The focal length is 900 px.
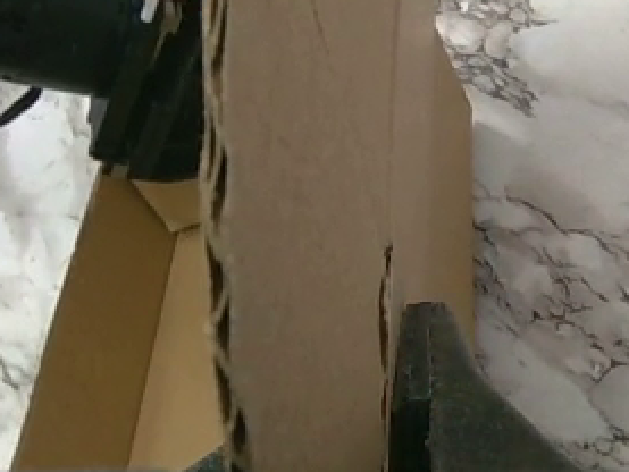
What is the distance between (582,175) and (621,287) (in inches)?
2.36

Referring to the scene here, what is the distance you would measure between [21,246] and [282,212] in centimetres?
54.0

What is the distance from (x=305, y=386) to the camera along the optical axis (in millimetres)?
76

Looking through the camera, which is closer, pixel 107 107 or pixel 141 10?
pixel 141 10

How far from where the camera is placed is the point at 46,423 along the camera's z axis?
0.399m

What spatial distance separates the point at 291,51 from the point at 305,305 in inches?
0.88

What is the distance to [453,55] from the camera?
1.544 ft

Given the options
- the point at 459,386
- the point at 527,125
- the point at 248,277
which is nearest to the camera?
the point at 248,277

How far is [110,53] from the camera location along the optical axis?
369 millimetres

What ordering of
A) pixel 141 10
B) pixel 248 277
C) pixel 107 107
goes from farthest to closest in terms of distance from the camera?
pixel 107 107 → pixel 141 10 → pixel 248 277

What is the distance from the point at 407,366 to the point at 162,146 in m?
0.308

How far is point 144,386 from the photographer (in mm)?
447

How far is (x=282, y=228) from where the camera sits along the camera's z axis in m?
0.075

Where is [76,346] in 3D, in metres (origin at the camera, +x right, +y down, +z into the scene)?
(-0.105, 0.049, 0.421)

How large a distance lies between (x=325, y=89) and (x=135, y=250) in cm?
39.0

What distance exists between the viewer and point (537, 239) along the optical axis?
39.4cm

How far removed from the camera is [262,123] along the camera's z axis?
0.073m

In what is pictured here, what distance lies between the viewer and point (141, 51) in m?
0.361

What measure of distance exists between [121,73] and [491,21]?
20.4 cm

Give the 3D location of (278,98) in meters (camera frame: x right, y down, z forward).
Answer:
(-0.003, -0.012, 0.076)

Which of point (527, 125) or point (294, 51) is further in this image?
point (527, 125)

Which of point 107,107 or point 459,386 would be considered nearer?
point 459,386

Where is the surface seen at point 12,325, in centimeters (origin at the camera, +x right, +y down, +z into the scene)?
(-17.5, 5.2, 55.4)
